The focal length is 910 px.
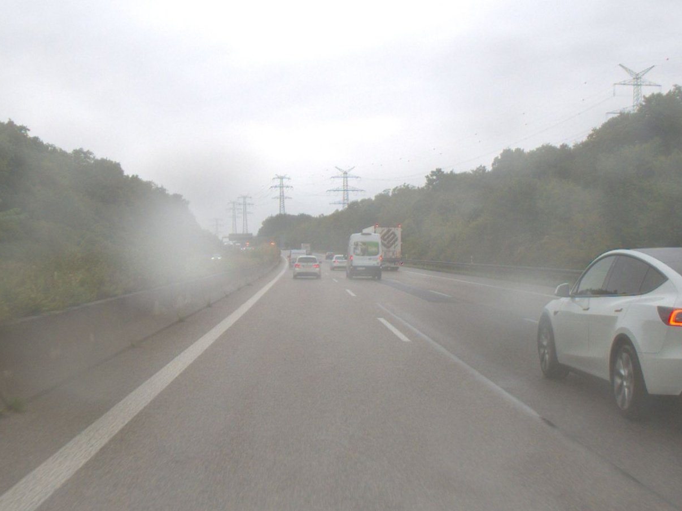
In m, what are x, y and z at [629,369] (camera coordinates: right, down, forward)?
(2.78, 1.05, 8.81)

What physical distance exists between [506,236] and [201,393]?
6580 centimetres

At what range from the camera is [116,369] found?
12050 mm

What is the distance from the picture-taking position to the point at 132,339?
14778 millimetres

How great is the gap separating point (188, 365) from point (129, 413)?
3803 millimetres

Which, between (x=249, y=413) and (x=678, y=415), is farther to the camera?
(x=249, y=413)

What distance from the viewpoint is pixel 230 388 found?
10.5 m

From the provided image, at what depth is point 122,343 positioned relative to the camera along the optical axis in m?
13.9

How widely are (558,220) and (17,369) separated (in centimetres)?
6527

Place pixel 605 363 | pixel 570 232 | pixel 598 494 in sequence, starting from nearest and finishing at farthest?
pixel 598 494
pixel 605 363
pixel 570 232

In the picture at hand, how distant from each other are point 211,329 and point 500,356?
271 inches

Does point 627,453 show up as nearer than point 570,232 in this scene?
Yes

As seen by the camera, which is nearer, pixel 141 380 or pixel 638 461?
pixel 638 461

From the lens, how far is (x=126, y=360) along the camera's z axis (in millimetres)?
13118

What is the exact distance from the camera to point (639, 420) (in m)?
8.60

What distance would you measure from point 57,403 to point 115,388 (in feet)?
3.59

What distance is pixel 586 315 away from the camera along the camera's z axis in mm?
10151

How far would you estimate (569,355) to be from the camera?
421 inches

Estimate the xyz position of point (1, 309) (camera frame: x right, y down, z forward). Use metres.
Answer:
(-3.46, 0.53, 9.25)

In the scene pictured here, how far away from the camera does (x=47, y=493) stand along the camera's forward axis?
230 inches

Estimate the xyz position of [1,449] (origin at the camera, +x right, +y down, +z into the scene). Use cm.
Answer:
(-266, 145, 712)

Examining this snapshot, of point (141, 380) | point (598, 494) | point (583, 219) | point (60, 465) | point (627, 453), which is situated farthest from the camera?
point (583, 219)

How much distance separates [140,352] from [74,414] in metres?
5.46
